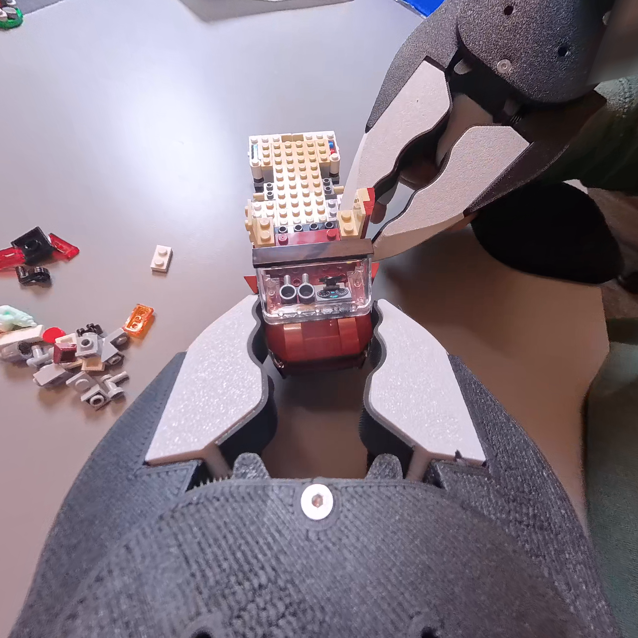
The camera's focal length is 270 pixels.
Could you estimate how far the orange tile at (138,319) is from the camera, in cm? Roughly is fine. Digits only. 15
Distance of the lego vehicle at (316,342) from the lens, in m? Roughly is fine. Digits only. 0.12
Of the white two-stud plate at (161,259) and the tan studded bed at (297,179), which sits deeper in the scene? tan studded bed
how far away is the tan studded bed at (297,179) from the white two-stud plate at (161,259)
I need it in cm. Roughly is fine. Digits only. 10
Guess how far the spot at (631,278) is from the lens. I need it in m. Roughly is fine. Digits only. 1.69
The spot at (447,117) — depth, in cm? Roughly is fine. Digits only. 13
